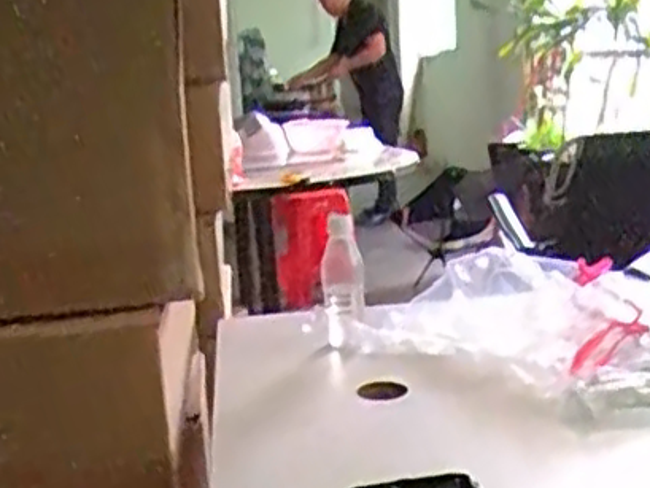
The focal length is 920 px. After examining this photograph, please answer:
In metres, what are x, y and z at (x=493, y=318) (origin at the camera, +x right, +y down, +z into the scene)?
(0.221, 0.098, 1.206)

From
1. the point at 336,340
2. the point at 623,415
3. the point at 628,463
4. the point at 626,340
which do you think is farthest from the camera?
the point at 336,340

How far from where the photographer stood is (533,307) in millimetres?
1198

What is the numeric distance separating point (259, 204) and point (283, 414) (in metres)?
1.902

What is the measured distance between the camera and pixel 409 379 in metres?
1.063

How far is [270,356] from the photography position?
124.6 cm

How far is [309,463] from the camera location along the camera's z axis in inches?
37.54

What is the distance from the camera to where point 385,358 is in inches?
44.88

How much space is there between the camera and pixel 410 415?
996 millimetres

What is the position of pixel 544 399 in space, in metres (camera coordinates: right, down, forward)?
(0.233, 0.166, 0.973)

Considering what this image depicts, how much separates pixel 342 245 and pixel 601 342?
33.5 centimetres

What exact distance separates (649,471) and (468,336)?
406mm

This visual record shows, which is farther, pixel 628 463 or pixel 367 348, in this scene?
pixel 367 348

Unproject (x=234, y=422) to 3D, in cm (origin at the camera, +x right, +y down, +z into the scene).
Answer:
(-10.3, 20.2, 104.1)

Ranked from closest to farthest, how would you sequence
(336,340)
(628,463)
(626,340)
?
(628,463)
(626,340)
(336,340)

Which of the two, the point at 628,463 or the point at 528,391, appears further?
the point at 528,391

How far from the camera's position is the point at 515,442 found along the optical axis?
2.986 ft

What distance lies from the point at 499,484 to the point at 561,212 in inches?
77.16

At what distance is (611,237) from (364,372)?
67.47 inches

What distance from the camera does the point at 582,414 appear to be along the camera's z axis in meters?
0.943

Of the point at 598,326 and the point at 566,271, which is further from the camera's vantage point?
the point at 566,271

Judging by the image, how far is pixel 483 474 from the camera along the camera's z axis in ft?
2.811

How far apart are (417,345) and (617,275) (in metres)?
0.279
